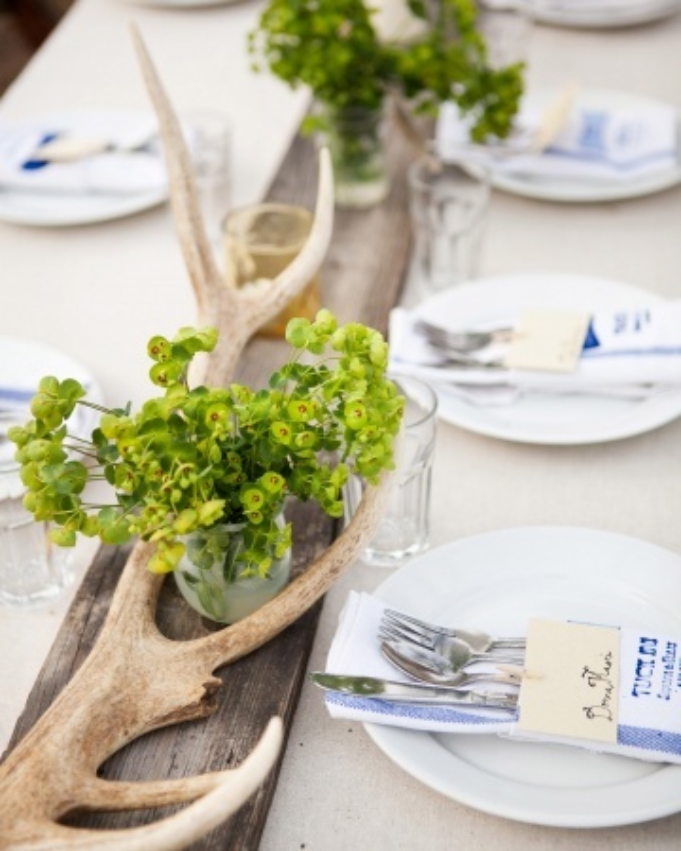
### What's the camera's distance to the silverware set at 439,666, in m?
1.225

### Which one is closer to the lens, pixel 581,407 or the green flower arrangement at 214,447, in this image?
green flower arrangement at 214,447

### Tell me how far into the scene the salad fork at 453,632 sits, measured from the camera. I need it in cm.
125.2

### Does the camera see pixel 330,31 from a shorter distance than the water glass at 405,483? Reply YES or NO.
NO.

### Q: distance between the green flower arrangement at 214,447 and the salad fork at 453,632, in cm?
20.0

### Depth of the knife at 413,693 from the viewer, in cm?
120.1

